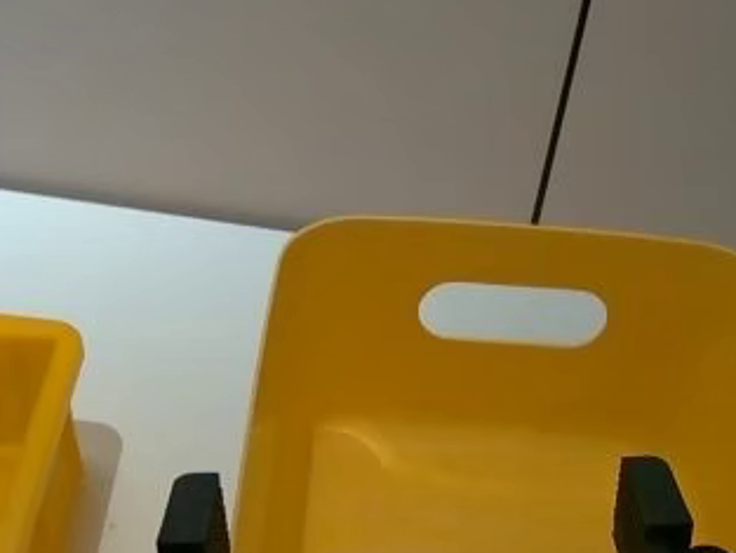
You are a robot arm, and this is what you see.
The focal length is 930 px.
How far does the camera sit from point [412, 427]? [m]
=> 0.434 m
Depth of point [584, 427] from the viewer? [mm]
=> 437 mm
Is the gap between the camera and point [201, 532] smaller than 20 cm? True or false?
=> true
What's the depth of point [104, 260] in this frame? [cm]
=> 52.1 cm
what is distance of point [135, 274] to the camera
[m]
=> 0.515 m
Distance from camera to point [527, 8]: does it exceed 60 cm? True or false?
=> false
